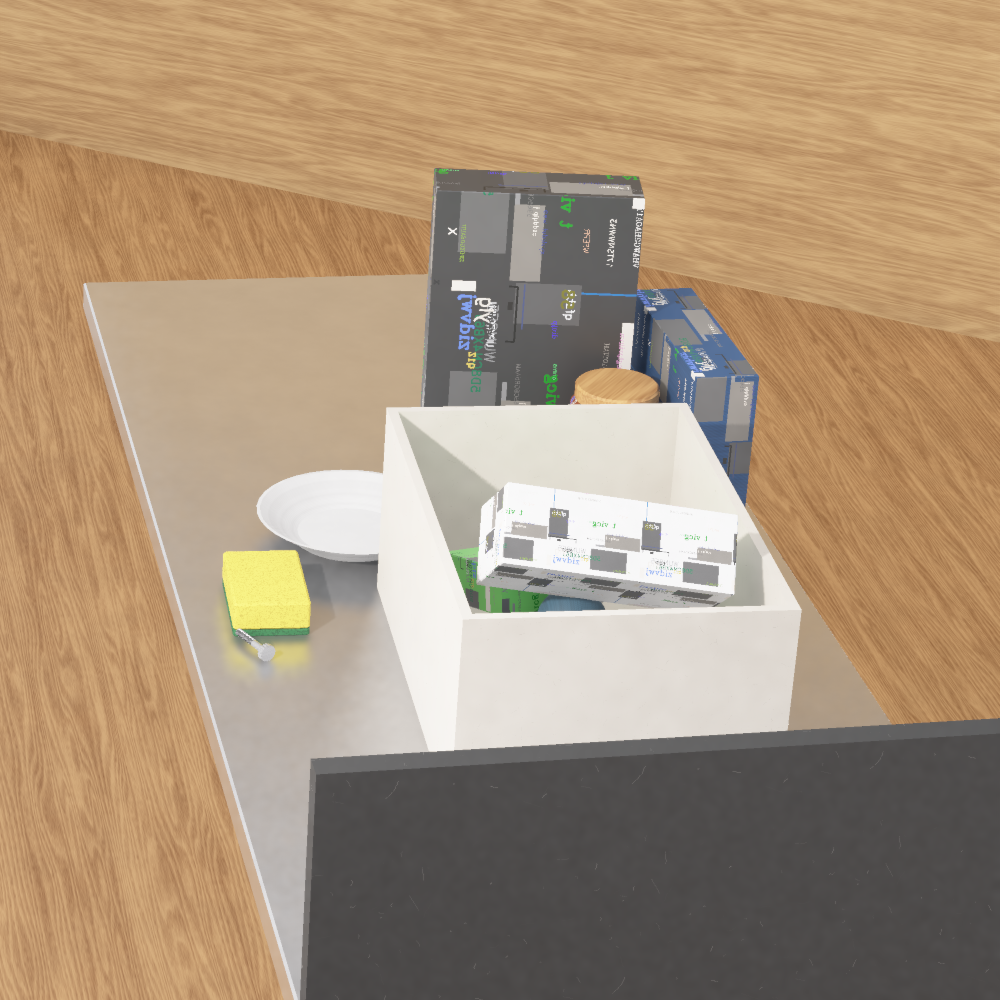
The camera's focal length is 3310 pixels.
<question>Determine the distance from the bolt seen at 263,649 to the box seen at 606,548. A rough figure will do.</question>
<answer>I get 0.3 m.</answer>
<question>How far does the sponge seen at 266,593 lie from the point of view of this shot? A rough figure will do.</question>
<answer>Approximately 2.8 m.</answer>
<question>Could you estimate how far the box seen at 606,548 is from the camera? A rough figure will do.</question>
<answer>Somewhere near 2.5 m.</answer>
<question>distance camera the bolt seen at 263,649
A rough figure will do.</question>
<answer>I'd say 2.7 m.</answer>
<question>What distance is pixel 107,261 from the camera at? A rough figure will do.</question>
<answer>Roughly 5.6 m from the viewpoint.</answer>
<question>How far away does pixel 473,545 sit from the point where this was shot? A rough figure will do.</question>
<answer>Roughly 2.8 m.</answer>
<question>What's the range from the camera to pixel 86,922? A rough figure will do.</question>
<answer>3.8 m, roughly.</answer>
<question>Is the camera more than 3.9 m away from pixel 639,321? Answer yes or no.</question>
<answer>no</answer>
